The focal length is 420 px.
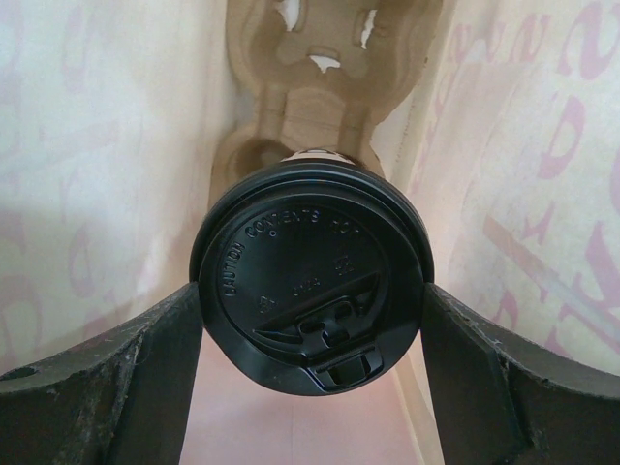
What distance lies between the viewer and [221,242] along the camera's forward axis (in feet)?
0.43

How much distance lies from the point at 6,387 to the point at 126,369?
0.077 ft

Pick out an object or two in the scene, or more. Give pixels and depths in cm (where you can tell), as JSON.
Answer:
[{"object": "paper bag", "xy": [49, 155]}, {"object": "brown pulp carrier", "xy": [300, 58]}, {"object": "takeout coffee", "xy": [307, 257], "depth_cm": 13.3}]

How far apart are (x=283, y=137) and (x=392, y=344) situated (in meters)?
0.14

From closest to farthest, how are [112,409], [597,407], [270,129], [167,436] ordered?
[597,407], [112,409], [167,436], [270,129]

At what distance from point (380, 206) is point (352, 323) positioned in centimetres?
4.0

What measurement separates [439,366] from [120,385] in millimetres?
85

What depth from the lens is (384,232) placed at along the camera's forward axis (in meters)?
0.13

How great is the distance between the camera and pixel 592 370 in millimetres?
74

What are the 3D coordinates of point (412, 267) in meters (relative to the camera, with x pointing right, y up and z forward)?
(0.032, -0.011, 0.132)

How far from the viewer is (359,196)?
0.422ft

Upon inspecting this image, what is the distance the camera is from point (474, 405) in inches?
3.69

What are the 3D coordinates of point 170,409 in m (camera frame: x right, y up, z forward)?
(-0.036, -0.045, 0.108)

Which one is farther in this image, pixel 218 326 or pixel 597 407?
pixel 218 326

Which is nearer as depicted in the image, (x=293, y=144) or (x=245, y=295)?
(x=245, y=295)

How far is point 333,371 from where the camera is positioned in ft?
0.47

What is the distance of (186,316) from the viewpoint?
0.400 feet

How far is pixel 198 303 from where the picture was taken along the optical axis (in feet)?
0.43
